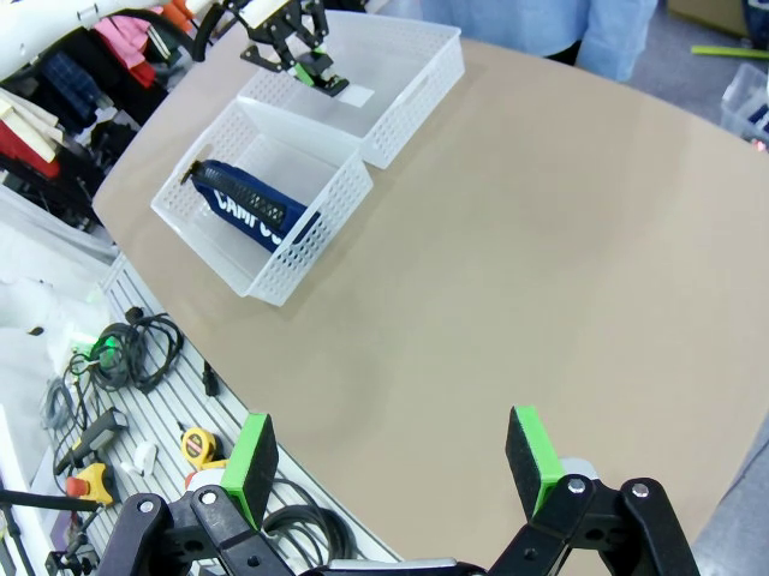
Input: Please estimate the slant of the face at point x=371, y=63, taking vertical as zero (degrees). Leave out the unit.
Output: 87
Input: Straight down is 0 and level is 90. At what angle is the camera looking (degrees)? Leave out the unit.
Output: 30
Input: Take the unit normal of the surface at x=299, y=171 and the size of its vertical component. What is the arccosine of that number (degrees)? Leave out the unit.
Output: 0
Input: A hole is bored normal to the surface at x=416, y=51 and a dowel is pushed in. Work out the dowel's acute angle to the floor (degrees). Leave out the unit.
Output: 7
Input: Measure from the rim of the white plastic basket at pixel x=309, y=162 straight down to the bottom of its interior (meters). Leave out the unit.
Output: 0.073
